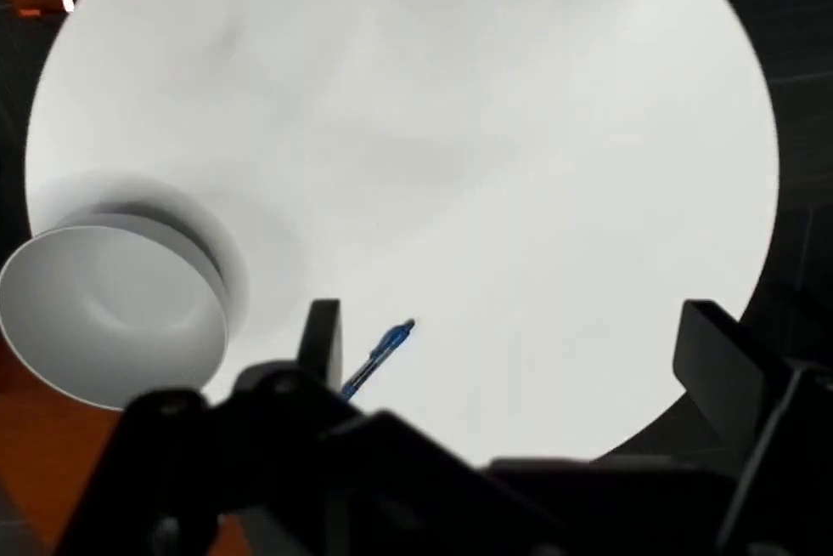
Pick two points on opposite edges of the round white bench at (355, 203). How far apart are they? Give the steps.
Real span ≈ 60.2 cm
Edge pixels: (27, 203), (776, 203)
Span in the image = 776 - 27 = 749 px
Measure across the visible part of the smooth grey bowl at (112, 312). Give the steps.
Real span ≈ 17.3 cm
Edge pixels: (5, 338), (222, 282)
Span in the image = sqrt((222 - 5)^2 + (338 - 282)^2) = 224 px
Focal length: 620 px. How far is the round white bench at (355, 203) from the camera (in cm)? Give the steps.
Distance from the camera = focal length * real span / span in the image = 620 * 60.2 / 749 = 49.8 cm
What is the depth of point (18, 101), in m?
1.329
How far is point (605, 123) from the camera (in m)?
0.469
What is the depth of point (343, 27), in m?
0.432
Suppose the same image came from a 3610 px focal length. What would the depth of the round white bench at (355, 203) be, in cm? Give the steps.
Distance from the camera = focal length * real span / span in the image = 3610 * 60.2 / 749 = 290.1 cm
